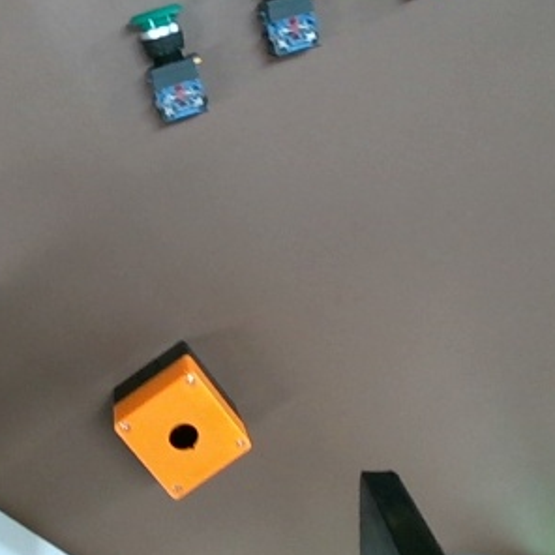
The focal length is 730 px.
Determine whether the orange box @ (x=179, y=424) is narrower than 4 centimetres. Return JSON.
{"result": false}
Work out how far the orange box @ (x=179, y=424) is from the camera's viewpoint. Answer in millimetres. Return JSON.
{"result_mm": 537}
